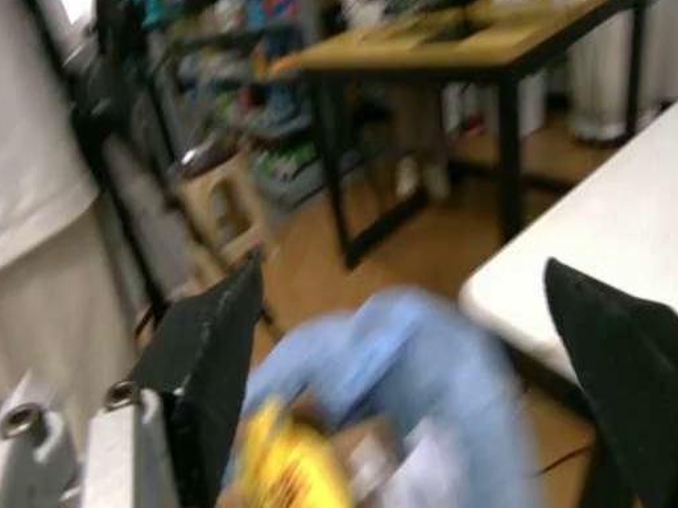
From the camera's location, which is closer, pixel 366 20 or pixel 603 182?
pixel 603 182

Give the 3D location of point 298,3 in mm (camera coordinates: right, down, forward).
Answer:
(-223, -1058, 2460)

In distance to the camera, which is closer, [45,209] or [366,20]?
[45,209]

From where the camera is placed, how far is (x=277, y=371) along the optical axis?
0.332m

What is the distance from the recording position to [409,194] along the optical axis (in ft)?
6.966

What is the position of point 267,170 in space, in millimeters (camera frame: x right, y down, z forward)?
(-477, -415, 2904)

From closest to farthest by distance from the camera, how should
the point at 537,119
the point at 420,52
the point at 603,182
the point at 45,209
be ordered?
the point at 603,182
the point at 45,209
the point at 420,52
the point at 537,119

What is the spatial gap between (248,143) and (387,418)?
9.502 ft

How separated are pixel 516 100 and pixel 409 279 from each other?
0.871 metres

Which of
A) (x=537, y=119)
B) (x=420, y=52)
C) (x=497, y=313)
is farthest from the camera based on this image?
(x=537, y=119)

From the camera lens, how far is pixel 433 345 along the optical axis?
0.924ft

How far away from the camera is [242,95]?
2.970m

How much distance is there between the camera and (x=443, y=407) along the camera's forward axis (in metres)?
0.264

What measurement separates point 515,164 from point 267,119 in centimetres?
194.7

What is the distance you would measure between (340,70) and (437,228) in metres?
0.800

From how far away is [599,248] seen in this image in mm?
302

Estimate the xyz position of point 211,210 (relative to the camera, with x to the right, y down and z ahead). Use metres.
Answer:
(-0.625, -0.159, 2.146)

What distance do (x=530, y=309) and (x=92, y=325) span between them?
26.33 inches

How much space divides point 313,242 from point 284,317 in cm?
51.3

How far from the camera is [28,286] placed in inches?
25.18

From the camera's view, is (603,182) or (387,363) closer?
(387,363)

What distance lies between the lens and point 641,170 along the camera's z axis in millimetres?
362

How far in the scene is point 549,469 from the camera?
3.374ft
